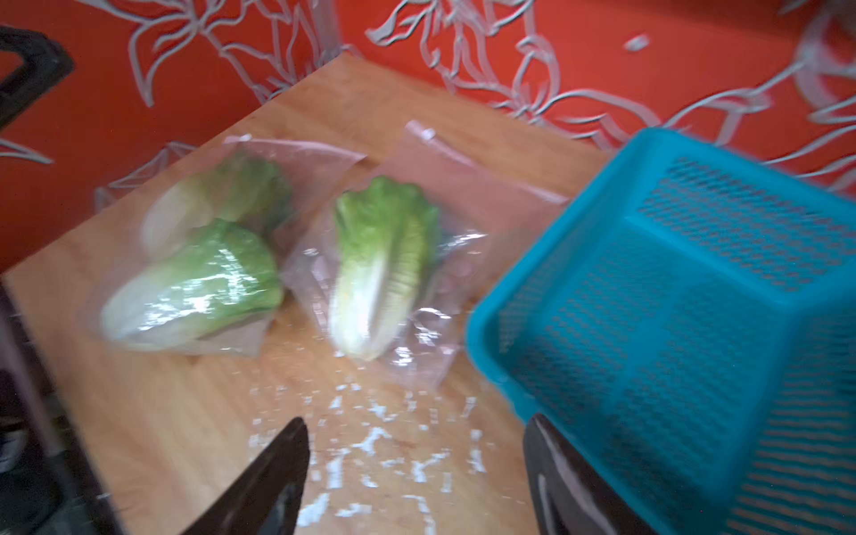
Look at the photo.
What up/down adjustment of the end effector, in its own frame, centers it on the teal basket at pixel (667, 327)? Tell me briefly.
It's 0.124 metres down.
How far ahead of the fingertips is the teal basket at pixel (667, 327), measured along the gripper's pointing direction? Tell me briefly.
Something like 0.208 metres.
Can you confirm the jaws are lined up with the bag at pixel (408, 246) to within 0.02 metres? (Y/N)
N
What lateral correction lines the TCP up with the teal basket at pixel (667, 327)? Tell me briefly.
Approximately 0.275 metres right.
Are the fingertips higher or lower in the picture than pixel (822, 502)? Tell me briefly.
In the picture, the fingertips appear higher than pixel (822, 502).
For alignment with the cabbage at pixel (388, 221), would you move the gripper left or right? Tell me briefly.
It's left for the cabbage at pixel (388, 221).
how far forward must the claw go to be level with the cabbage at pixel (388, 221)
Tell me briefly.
About 0.232 metres, forward only.
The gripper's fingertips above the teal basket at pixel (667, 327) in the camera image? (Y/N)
N.
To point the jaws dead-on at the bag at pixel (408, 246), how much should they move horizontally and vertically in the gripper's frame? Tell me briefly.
You'd move 0.013 metres left and 0.037 metres down.
